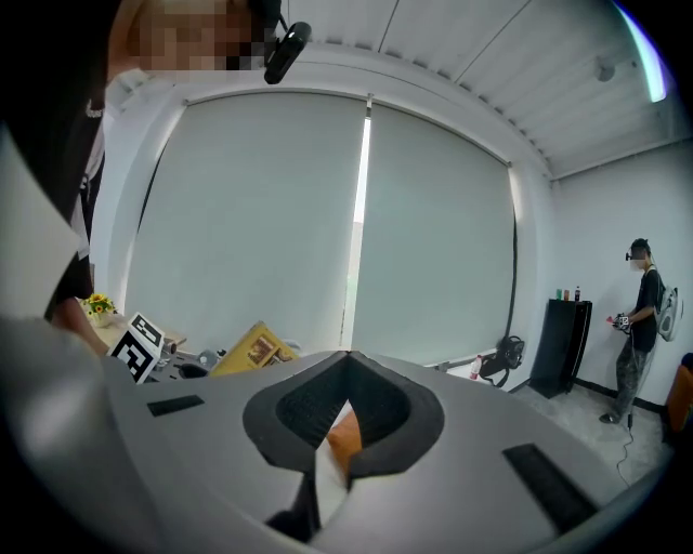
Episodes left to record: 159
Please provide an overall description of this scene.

The photo shows a white-walled room through a wide-angle lens, with a grey gripper in the foreground and large pale roller blinds covering the windows behind it. A person stands on the right near a black cabinet topped with a few small items, while another person is partly visible close by on the left. A patterned cube, yellow flowers and a yellow object can be seen on the left side.

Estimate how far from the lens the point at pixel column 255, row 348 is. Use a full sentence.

The picture puts the point at pixel column 255, row 348 at a depth of 22.3cm.

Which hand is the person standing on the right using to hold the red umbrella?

There is no umbrella; the person is holding a small handheld device.

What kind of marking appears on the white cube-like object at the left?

Black-and-white square fiducial patterns.

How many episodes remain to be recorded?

159 episodes.

